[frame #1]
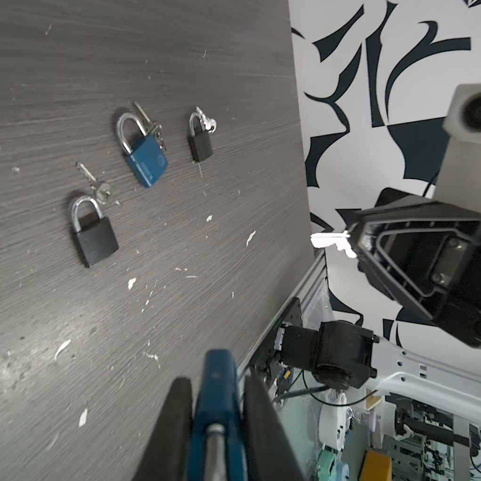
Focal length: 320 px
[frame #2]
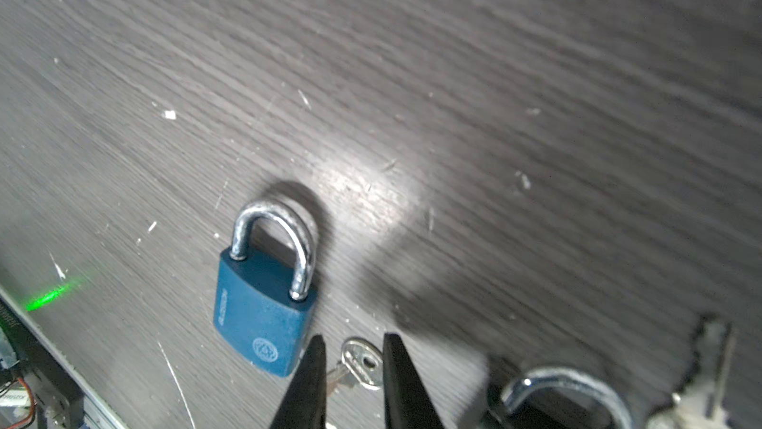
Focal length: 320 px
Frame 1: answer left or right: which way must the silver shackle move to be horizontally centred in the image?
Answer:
right
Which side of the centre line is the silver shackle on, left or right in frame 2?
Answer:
left
